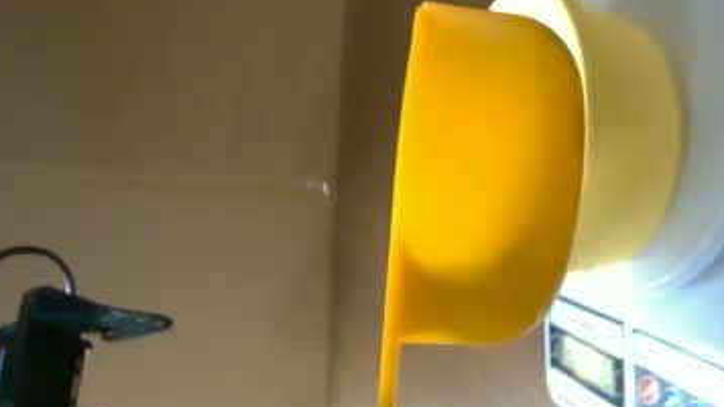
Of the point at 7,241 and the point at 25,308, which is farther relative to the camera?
the point at 7,241

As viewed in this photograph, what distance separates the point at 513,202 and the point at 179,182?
0.97 m

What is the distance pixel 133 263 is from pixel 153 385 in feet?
0.64

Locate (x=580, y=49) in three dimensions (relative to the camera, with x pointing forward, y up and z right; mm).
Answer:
(204, 48, 69)

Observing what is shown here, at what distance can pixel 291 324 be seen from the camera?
1079 mm

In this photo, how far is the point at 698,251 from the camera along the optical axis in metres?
0.22

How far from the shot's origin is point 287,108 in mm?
1055

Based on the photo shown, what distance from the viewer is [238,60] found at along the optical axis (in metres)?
1.04

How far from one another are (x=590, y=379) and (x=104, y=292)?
2.857ft

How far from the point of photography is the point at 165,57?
101.5 cm

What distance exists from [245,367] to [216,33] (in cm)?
52.5

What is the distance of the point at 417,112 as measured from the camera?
109 millimetres

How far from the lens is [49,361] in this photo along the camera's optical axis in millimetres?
407

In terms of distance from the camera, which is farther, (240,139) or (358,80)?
(240,139)

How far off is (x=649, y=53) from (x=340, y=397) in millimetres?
836

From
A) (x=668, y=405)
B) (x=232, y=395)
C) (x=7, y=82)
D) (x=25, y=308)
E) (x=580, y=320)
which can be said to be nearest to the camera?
(x=668, y=405)

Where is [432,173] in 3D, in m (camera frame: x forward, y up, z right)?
(0.107, 0.005, 0.012)

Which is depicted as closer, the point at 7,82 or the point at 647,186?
the point at 647,186

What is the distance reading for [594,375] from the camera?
0.30 meters

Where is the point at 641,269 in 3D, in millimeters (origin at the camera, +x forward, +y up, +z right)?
(244, -25, 106)

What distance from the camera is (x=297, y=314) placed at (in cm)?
108.1

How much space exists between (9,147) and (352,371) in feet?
1.94

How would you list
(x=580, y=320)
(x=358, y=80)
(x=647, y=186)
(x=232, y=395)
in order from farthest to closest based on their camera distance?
1. (x=232, y=395)
2. (x=358, y=80)
3. (x=580, y=320)
4. (x=647, y=186)
